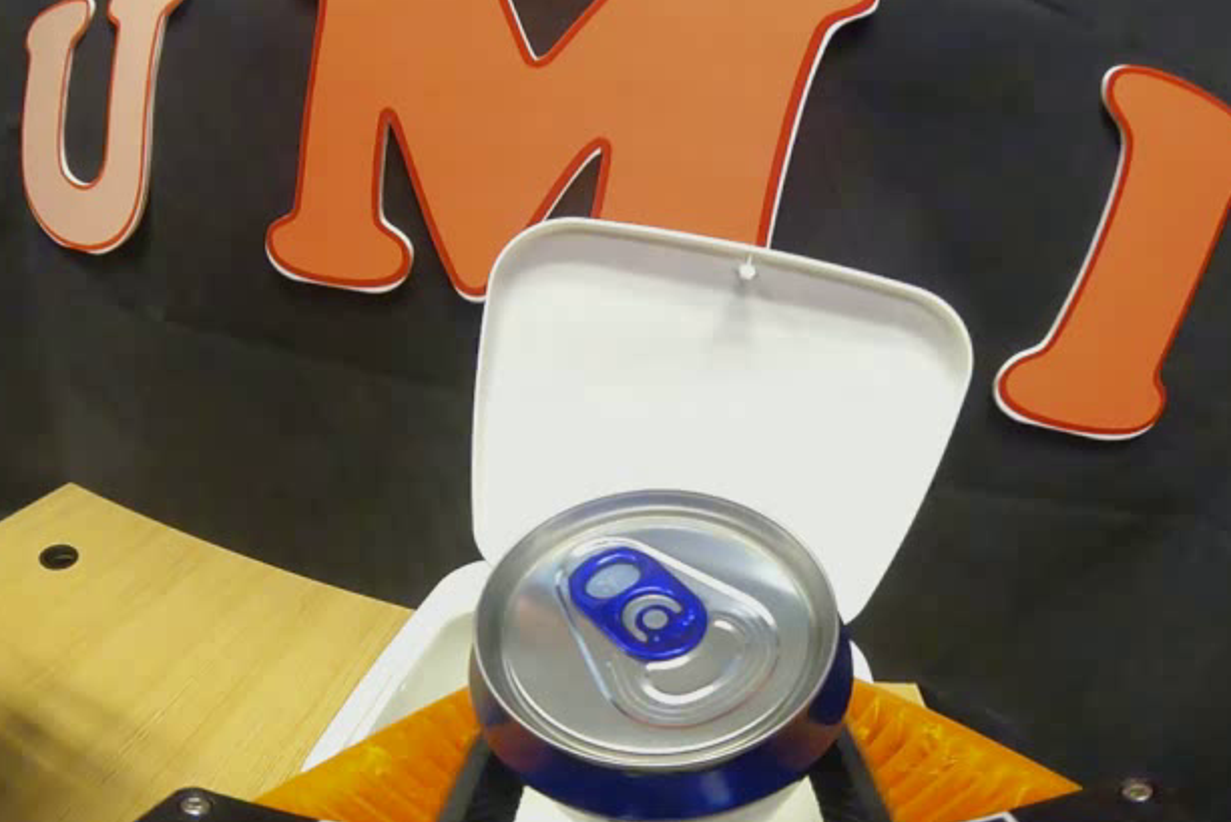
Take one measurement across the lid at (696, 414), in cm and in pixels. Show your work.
Physical span ≈ 19.0 cm
Edges: (475, 378), (941, 454)
Span in the image = √((941 - 475)² + (454 - 378)²) = 472 px
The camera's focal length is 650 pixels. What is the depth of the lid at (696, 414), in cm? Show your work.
Distance from the camera = focal length × physical span / span in the image = 650 × 19.0 / 472 = 26.2 cm
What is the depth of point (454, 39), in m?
0.311
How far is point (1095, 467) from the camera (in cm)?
43.0
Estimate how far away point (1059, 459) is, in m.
0.430
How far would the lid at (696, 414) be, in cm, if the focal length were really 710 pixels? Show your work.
Distance from the camera = focal length × physical span / span in the image = 710 × 19.0 / 472 = 28.6 cm
